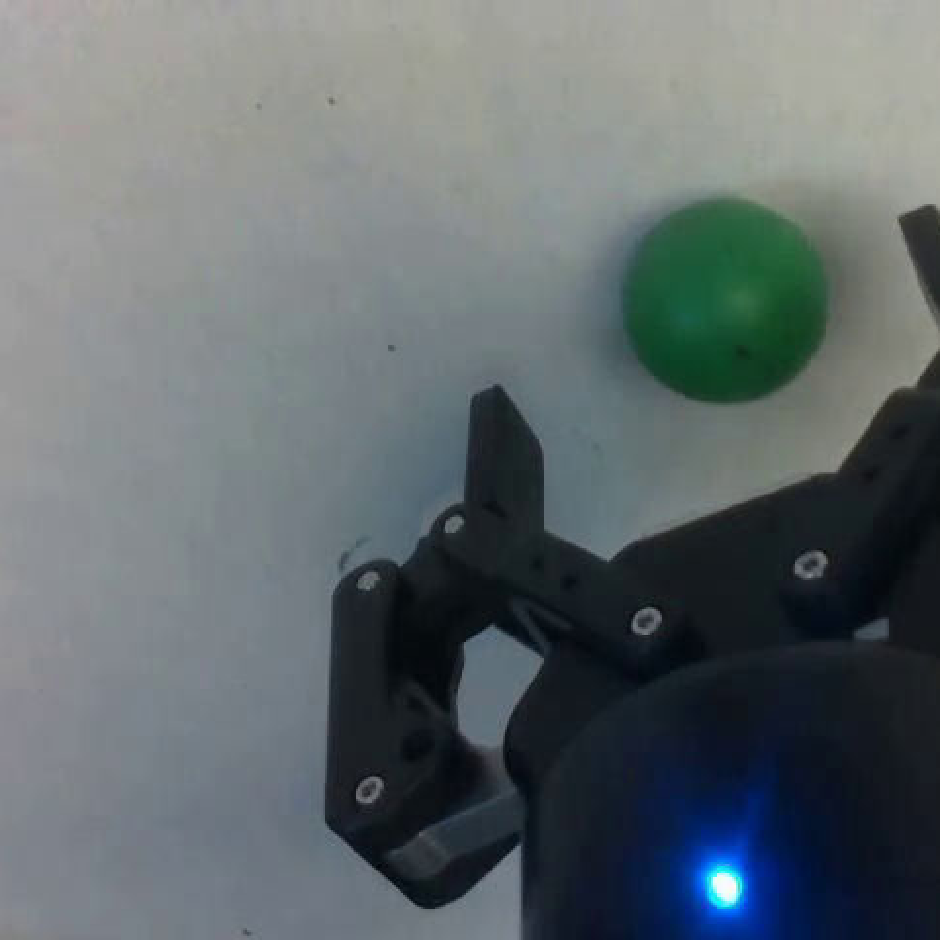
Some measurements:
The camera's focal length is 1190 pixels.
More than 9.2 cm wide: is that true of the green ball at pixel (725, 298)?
No
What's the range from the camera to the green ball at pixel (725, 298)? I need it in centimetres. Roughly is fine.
It's 24 cm away.
